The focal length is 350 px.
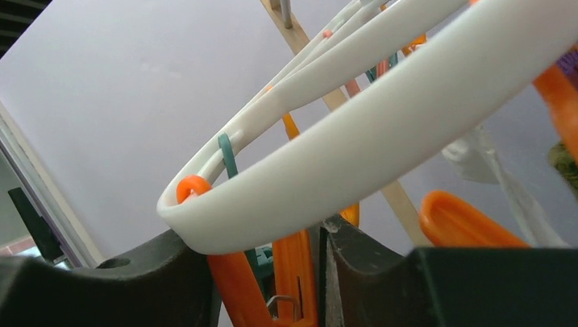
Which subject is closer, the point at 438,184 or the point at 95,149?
the point at 438,184

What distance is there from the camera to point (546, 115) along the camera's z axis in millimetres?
511

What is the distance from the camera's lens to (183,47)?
2.130ft

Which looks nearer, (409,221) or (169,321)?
(169,321)

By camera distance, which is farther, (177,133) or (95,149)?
(95,149)

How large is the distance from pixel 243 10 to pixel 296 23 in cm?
23.0

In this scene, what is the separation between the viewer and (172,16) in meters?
0.644

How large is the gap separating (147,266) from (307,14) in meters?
0.577

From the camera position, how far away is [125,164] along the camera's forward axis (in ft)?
2.412

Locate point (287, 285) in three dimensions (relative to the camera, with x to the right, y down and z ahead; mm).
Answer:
(-1, 42, 121)

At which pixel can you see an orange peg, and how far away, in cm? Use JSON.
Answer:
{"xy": [294, 275], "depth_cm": 12.1}

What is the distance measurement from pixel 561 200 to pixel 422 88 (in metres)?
0.616

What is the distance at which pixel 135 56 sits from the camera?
26.86 inches

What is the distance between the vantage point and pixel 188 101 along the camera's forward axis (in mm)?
667

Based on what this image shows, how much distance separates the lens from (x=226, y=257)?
0.088 metres

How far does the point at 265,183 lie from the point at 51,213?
895mm

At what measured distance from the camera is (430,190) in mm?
572

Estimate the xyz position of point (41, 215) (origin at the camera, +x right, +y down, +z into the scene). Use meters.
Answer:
(-0.567, 0.119, 0.788)
